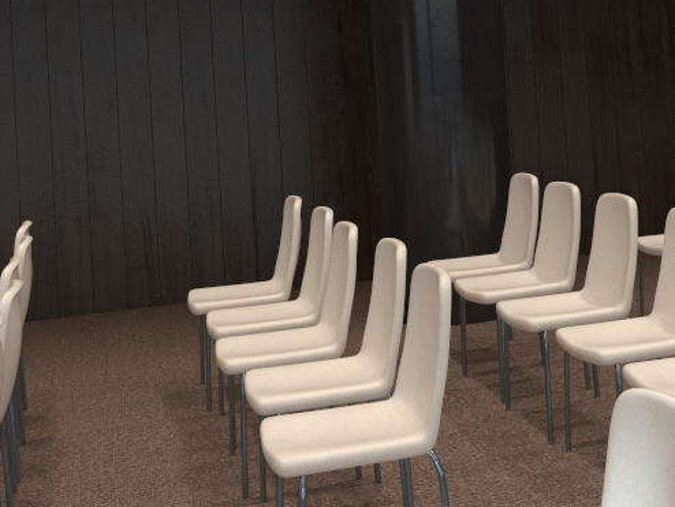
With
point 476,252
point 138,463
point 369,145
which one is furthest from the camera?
point 369,145

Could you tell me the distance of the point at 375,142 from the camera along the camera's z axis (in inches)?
338

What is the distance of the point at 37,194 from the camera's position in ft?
26.8

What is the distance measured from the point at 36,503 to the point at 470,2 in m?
3.58

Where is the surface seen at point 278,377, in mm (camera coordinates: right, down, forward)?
(-195, 410, 4316)

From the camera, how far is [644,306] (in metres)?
7.07

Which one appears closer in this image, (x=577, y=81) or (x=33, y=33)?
(x=33, y=33)

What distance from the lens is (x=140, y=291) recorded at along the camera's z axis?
8.40 metres

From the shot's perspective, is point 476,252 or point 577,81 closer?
point 476,252

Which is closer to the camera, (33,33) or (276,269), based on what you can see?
(276,269)

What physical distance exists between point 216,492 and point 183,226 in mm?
3901

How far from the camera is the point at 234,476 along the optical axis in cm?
484

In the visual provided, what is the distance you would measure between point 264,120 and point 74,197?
4.38 feet

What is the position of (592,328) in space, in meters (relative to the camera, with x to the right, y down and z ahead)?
(0.96, 0.28, 4.57)

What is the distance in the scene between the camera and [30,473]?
5.12 meters

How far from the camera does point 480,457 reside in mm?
4761

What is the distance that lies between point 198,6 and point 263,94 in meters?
0.75

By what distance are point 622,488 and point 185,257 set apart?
20.9ft

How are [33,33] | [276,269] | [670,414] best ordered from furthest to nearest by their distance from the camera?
[33,33] → [276,269] → [670,414]

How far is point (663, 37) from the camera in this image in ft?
29.3

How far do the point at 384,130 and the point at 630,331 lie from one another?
2.88m

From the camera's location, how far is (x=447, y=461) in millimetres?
4752

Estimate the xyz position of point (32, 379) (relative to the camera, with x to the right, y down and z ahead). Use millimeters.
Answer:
(-1565, 615, 6687)
